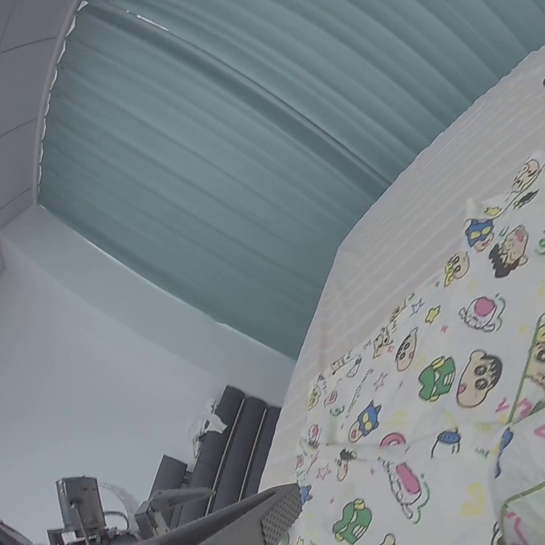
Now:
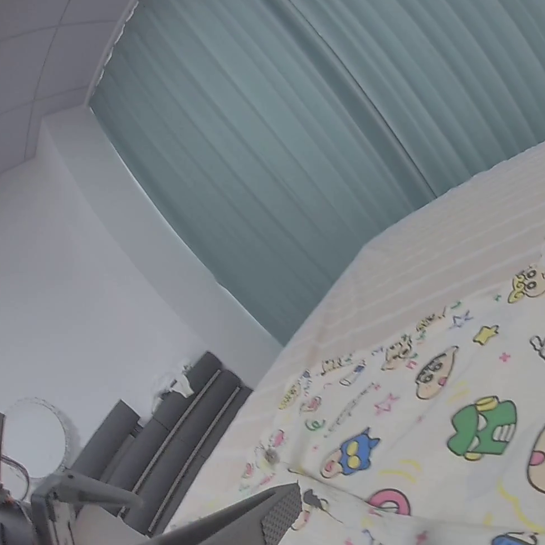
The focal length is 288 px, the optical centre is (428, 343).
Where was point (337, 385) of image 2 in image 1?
[346, 378]
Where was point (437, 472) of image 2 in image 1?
[416, 414]
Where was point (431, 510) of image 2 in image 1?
[414, 436]
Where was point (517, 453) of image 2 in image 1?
[454, 388]
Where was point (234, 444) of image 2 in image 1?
[281, 450]
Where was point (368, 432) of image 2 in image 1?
[372, 403]
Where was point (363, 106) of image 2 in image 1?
[297, 119]
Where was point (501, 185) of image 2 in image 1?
[439, 165]
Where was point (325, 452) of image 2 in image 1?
[349, 426]
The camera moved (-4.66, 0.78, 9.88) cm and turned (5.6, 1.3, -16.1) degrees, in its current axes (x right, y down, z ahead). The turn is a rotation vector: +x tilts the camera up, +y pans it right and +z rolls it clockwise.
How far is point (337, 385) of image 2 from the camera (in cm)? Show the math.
Same point in image 1: (346, 378)
Lens distortion: small
Corrected for the turn = (346, 378) rotated by (-5.6, -1.3, 16.1) degrees = (327, 381)
Shift in x = 327 − 337 = -10 px
Pixels from centre = 327 − 428 = -101 px
Depth = (focal length × move right − pixels from centre × move ahead) ÷ shift = (288 × (-4.66) − (-101) × 9.88) ÷ (-10) = (-1342.08 − (-997.88)) ÷ (-10) = -344.2 ÷ (-10) = 34.4 cm
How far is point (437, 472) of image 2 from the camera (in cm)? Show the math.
Same point in image 1: (416, 414)
Lens distortion: too large to triangulate
Estimated depth ≈ 17.4 cm
